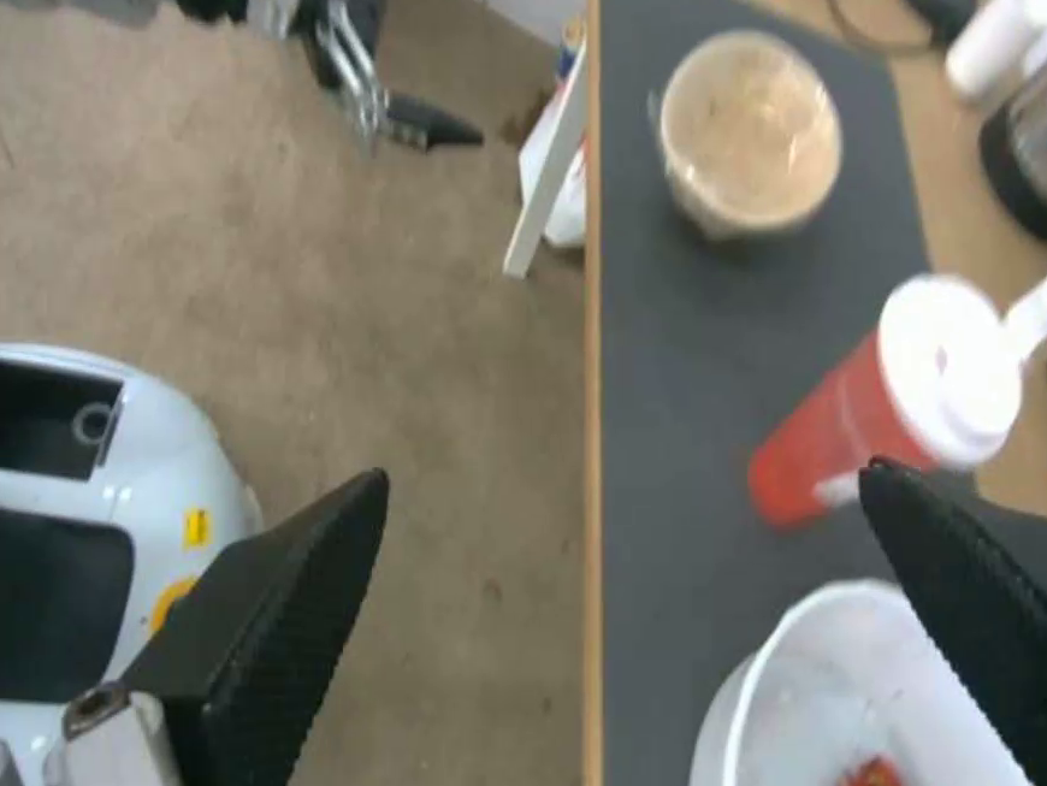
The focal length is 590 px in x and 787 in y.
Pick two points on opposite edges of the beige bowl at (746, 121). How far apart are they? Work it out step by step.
Real size ≈ 17.2 cm
Edge pixels: (732, 32), (765, 234)
Size in pixels = √((765 - 732)² + (234 - 32)²) = 205 px
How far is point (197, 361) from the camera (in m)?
1.149
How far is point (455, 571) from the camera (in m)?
1.193
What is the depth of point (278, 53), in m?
1.390
